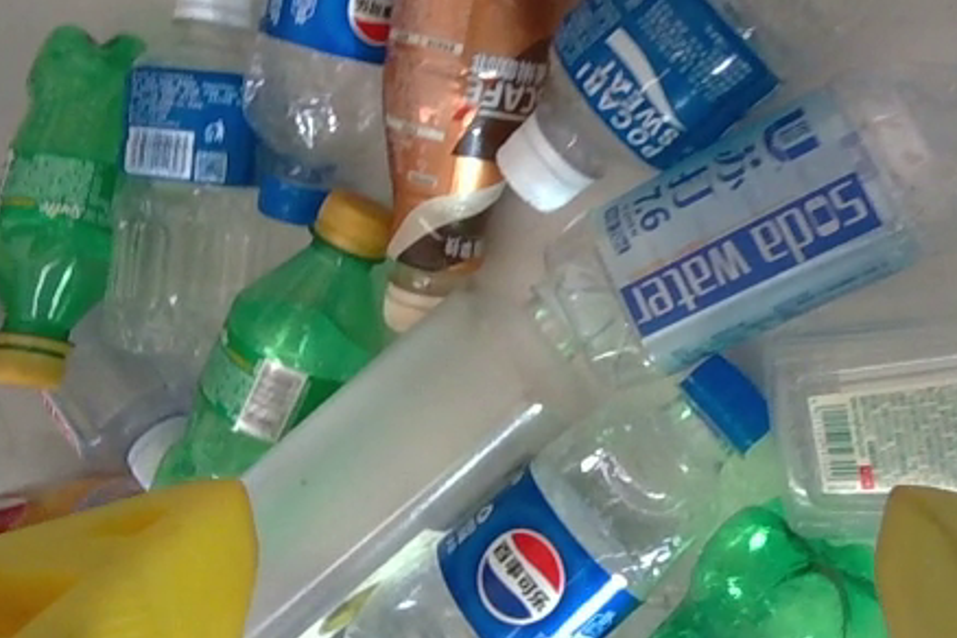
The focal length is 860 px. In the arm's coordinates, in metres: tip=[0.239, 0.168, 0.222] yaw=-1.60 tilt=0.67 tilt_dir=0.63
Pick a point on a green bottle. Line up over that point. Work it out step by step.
Green bottle: at (46, 234)
Where the gripper would land: (815, 367)
Gap right in the image: about -0.311 m
Gap up in the image: about 0.038 m
Image right, in the arm's axes = (cos(yaw), sin(yaw)) = (cos(-1.60), sin(-1.60)) = (-0.029, -1.000)
Image up, in the arm's axes = (-sin(yaw), cos(yaw)) = (1.000, -0.029)
Move = gap right * image right + gap up * image up = -0.311 * (-0.029, -1.000) + 0.038 * (1.000, -0.029) = (0.047, 0.310) m
New position = tip + move = (0.239, 0.168) + (0.047, 0.310) = (0.286, 0.478) m
Distance to move = sqrt(0.047^2 + 0.310^2) = 0.314 m
Lined up to begin with (within 0.02 m)? 0.314 >= 0.02, so no
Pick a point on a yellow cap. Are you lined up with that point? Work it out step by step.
Yellow cap: at (352, 223)
Where the gripper would land: (815, 367)
Gap right in the image: about -0.178 m
Gap up in the image: about 0.042 m
Image right, in the arm's axes = (cos(yaw), sin(yaw)) = (cos(-1.60), sin(-1.60)) = (-0.029, -1.000)
Image up, in the arm's axes = (-sin(yaw), cos(yaw)) = (1.000, -0.029)
Move = gap right * image right + gap up * image up = -0.178 * (-0.029, -1.000) + 0.042 * (1.000, -0.029) = (0.047, 0.177) m
New position = tip + move = (0.239, 0.168) + (0.047, 0.177) = (0.286, 0.345) m
Distance to move = sqrt(0.047^2 + 0.177^2) = 0.183 m
Lined up (within 0.02 m)? 0.183 >= 0.02, so no
